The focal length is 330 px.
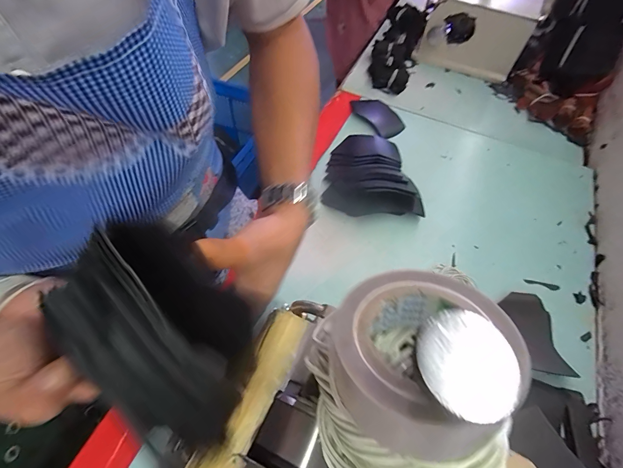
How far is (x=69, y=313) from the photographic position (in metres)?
0.183

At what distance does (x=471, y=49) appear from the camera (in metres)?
0.808

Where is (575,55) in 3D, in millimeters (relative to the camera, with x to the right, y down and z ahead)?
(613, -413, 771)

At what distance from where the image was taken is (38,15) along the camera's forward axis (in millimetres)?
149

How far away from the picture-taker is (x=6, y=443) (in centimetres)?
103.9

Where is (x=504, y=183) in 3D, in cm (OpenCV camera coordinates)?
(36.3, -9.4, 62.4)

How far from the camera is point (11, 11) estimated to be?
141 mm

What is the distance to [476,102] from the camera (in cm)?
76.9

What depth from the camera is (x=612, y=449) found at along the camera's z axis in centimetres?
38.3

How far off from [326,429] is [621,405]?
46.7cm

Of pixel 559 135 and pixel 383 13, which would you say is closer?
pixel 559 135

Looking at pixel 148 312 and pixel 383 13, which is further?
pixel 383 13

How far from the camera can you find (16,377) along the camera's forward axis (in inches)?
7.68

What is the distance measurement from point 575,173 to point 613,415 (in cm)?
43.5

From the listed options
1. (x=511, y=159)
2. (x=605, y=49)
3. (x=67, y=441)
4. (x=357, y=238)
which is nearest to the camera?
(x=357, y=238)

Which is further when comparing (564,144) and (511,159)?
(564,144)

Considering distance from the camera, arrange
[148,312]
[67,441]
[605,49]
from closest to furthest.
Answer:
1. [148,312]
2. [605,49]
3. [67,441]

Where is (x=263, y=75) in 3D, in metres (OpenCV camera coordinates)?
(-0.048, -0.156, 0.329)

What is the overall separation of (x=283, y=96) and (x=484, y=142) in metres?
0.518

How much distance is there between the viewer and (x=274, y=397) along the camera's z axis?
28.1cm

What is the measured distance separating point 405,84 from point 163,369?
0.786 m

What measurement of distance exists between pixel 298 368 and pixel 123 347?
16.4 cm

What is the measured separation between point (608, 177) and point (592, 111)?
17.0cm
